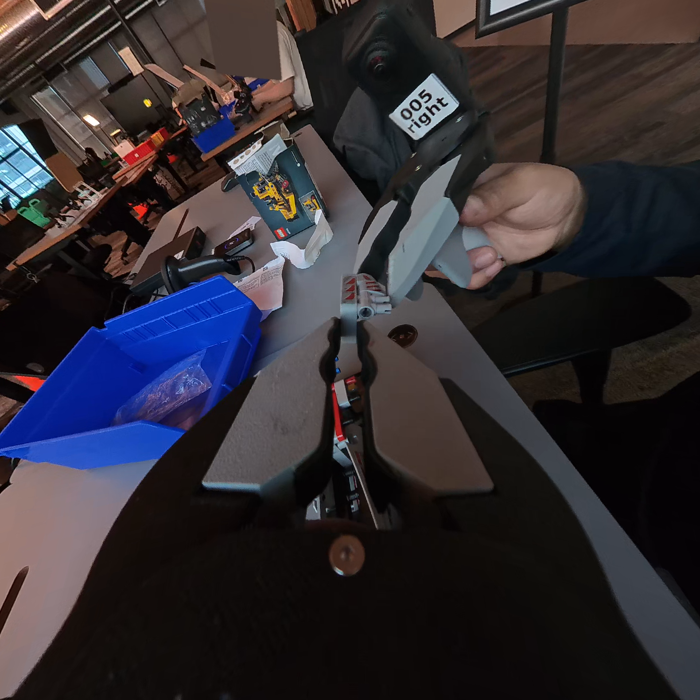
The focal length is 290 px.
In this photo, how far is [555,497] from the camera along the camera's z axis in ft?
0.205

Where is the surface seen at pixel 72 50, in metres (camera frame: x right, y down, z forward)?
(-4.460, -4.811, 4.712)

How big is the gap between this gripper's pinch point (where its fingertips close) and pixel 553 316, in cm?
32.0

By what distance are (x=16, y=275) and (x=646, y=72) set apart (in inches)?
216.24

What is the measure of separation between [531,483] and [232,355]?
345 millimetres

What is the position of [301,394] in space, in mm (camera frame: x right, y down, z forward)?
(-15, 14, 89)

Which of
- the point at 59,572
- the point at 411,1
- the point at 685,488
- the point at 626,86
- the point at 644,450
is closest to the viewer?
the point at 685,488

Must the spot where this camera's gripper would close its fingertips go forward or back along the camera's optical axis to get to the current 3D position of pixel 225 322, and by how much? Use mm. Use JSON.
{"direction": "forward", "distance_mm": 292}

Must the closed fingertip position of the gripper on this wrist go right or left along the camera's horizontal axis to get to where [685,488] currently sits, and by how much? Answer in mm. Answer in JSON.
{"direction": "right", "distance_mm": 239}

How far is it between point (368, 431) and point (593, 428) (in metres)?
0.364

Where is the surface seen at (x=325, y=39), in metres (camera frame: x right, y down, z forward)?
(-0.077, -0.970, 0.919)

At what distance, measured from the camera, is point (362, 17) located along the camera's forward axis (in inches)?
6.76

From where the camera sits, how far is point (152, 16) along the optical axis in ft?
15.827

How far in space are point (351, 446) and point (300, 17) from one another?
11.888 feet

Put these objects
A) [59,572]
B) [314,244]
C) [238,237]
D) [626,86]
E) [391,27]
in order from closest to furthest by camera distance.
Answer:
[391,27], [59,572], [314,244], [238,237], [626,86]

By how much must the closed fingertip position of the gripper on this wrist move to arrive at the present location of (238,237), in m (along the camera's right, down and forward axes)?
(-0.269, -0.257, 0.556)

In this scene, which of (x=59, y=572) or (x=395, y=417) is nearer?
(x=395, y=417)

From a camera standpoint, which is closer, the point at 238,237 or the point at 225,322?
the point at 225,322

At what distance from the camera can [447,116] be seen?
207 millimetres

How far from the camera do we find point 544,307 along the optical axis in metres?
0.368

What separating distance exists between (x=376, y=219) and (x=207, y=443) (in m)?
0.197

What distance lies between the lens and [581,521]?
0.184 m

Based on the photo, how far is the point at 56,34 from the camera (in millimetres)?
4427

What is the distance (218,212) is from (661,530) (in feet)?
3.855

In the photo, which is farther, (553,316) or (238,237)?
(238,237)

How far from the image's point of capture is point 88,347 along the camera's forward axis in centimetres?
46.7

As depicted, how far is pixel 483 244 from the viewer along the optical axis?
216 millimetres
